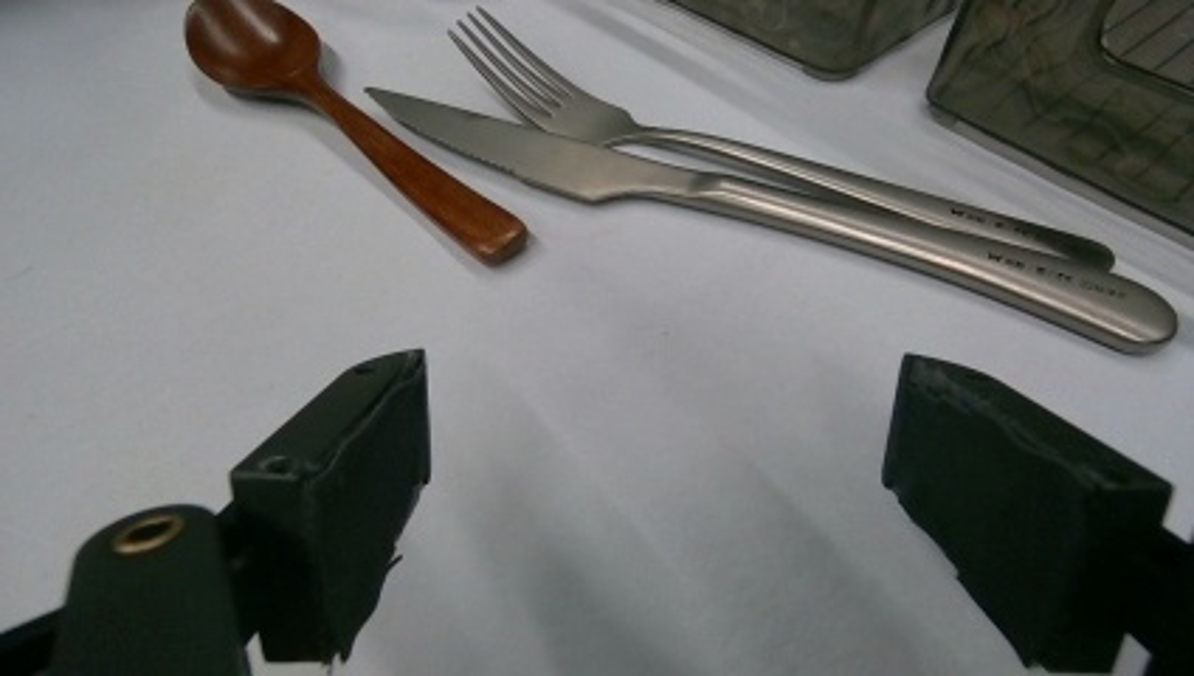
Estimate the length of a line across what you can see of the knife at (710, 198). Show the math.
Actual size ≈ 22.0 cm
Edge pixels: (385, 108), (1174, 327)
Apparent size = sqrt((1174 - 385)^2 + (327 - 108)^2) = 819 px
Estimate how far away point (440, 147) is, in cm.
19.4
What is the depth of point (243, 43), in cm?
21.5
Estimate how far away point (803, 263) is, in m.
0.155
